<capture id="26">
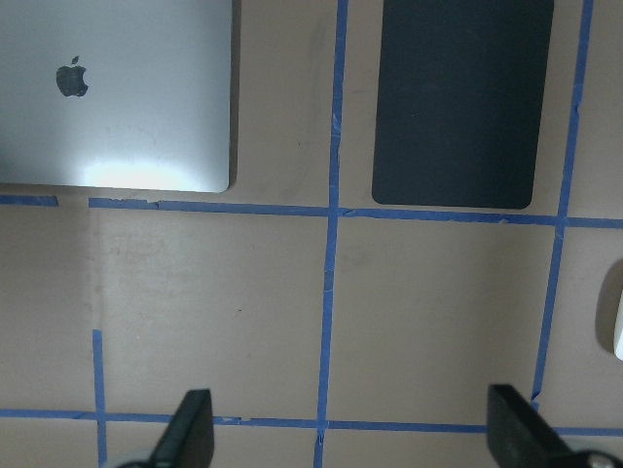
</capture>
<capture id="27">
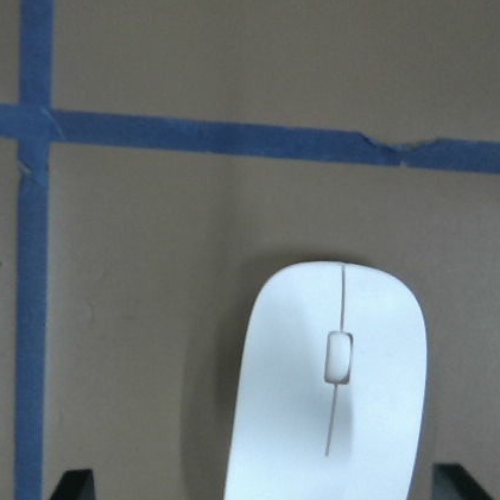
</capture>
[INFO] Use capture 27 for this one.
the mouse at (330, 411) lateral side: right
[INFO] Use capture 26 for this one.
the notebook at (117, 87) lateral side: left
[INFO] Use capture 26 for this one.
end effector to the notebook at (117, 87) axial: 11.6in
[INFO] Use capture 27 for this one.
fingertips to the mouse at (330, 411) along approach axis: 0.6in
